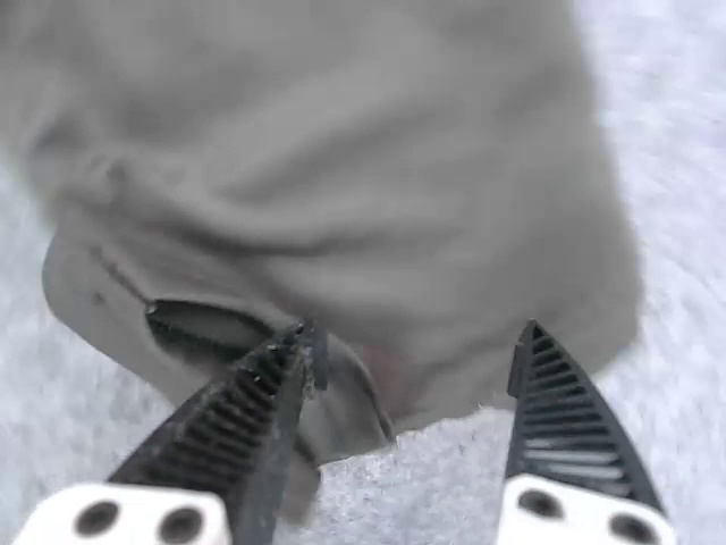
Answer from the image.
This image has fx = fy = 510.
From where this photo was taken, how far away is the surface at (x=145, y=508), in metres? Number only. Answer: 0.071
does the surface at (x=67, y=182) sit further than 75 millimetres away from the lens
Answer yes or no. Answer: yes
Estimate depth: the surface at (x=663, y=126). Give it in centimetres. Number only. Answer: 17.3
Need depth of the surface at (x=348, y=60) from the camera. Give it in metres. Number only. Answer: 0.151
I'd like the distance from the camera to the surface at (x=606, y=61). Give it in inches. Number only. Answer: 6.4
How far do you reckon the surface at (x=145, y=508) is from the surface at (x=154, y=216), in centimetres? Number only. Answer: 10.0
